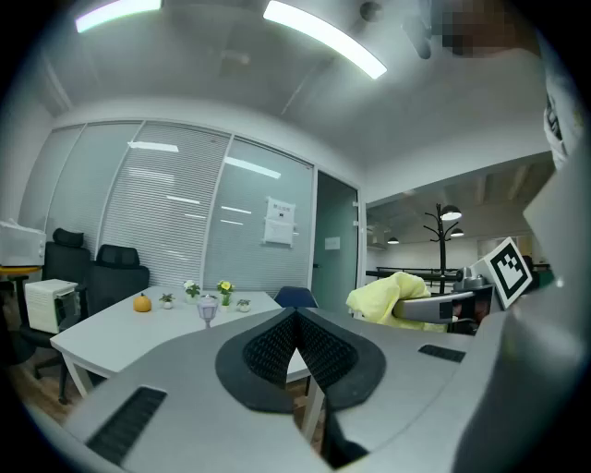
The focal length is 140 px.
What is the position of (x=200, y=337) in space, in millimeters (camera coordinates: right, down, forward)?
(-51, 54, 57)

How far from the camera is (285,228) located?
1.522 meters

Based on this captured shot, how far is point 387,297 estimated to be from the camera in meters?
0.136

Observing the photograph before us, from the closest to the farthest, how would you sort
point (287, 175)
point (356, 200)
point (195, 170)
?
point (195, 170), point (287, 175), point (356, 200)

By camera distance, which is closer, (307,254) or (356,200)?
(307,254)

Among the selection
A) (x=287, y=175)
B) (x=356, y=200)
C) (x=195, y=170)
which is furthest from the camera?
(x=356, y=200)

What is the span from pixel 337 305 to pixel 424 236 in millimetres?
2535

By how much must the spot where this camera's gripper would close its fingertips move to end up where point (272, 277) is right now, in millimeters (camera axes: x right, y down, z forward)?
(-248, 364, 1286)

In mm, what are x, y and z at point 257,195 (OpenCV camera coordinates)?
(-413, -447, 1413)

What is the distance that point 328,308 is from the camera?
89.23 inches

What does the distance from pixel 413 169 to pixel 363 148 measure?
3.392 ft

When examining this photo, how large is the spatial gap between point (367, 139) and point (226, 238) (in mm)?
2747

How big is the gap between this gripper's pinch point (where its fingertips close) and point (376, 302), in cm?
9.0

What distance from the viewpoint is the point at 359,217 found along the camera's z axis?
218.6cm

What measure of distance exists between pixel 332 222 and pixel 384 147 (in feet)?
5.751

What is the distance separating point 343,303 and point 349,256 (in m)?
0.801

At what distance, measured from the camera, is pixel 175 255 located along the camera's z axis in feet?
3.212

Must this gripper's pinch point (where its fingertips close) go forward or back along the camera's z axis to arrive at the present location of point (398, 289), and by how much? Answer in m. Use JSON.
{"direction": "forward", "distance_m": 0.027}

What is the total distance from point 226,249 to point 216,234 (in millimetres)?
174

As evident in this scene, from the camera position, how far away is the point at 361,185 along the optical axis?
7.583 ft

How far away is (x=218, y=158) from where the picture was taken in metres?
1.241

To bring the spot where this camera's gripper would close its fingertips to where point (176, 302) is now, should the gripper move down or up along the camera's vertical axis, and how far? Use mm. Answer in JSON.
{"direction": "down", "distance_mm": 355}

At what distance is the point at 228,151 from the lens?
1.290 m

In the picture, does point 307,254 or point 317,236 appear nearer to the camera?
point 307,254

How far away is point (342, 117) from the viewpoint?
1731 millimetres

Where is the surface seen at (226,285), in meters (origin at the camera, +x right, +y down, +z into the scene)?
(-0.466, 0.327, 0.850)

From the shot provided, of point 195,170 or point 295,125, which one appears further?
point 295,125
